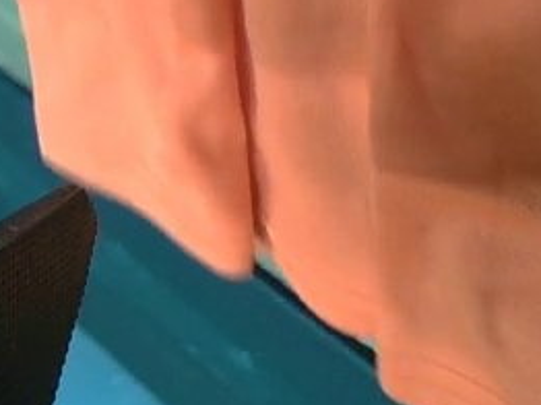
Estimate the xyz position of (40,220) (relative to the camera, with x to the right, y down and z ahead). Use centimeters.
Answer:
(-3.5, 0.2, 13.0)

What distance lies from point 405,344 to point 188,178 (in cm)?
6.7

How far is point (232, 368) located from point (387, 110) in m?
0.165

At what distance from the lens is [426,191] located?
0.158 metres

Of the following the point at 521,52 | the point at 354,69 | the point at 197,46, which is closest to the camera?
the point at 521,52

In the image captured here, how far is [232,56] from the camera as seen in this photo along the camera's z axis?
0.603ft

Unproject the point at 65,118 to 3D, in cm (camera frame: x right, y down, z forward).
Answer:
(-6.0, -2.5, 24.4)

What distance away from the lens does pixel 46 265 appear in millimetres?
133

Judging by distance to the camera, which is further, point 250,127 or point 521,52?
point 250,127

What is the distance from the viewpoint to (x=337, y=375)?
249 millimetres

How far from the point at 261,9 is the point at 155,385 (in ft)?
0.748

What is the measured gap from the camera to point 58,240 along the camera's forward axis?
138 mm

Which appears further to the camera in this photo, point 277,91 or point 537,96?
point 277,91

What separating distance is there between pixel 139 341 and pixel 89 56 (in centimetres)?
15.8

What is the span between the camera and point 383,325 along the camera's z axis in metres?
0.188

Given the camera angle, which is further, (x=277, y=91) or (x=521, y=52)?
(x=277, y=91)

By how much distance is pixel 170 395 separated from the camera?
0.353 m

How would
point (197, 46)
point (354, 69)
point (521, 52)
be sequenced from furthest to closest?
point (197, 46) → point (354, 69) → point (521, 52)

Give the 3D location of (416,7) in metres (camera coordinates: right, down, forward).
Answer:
(0.025, -0.034, 0.137)

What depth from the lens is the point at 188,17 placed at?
178mm

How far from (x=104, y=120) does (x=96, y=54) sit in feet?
0.070

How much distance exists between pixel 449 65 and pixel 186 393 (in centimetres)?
23.2

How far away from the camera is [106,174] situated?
24.6 centimetres
